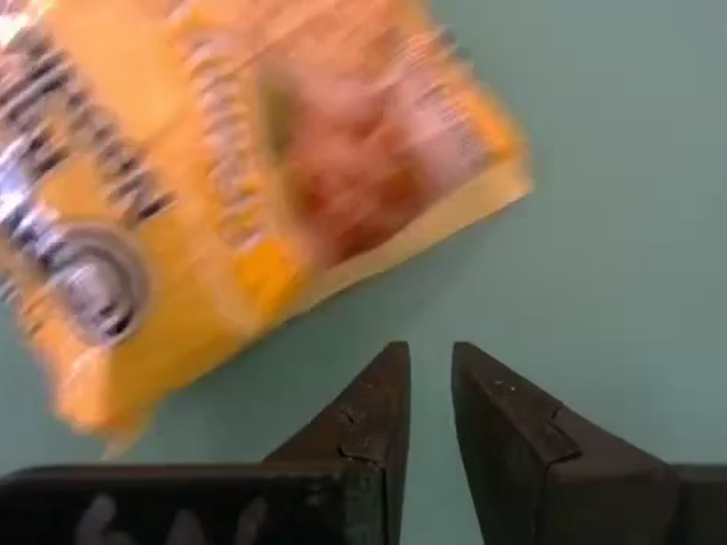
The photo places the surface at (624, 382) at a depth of 5.0 inches.
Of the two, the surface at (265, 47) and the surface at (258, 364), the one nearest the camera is the surface at (265, 47).
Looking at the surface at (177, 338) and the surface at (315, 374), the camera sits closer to the surface at (177, 338).
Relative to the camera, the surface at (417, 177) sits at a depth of 4.4 inches.
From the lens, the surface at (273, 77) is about 3.9 inches away.
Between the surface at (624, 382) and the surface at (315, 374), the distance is 3.2 inches.
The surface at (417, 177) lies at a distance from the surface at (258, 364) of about 2.4 inches.
